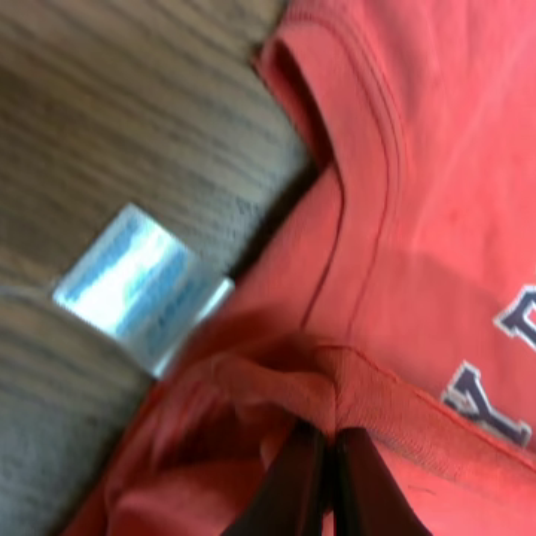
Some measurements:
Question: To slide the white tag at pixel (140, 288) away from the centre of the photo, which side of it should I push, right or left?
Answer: Right.

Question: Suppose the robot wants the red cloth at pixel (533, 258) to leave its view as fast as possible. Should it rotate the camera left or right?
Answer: Left.

